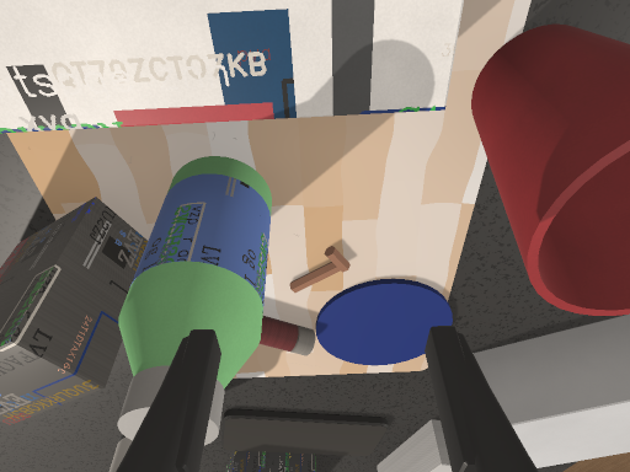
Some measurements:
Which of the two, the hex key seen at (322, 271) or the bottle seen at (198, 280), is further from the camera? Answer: The hex key.
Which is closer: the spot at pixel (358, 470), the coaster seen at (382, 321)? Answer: The coaster seen at (382, 321).
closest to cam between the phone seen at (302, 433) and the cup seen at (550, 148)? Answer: The cup.
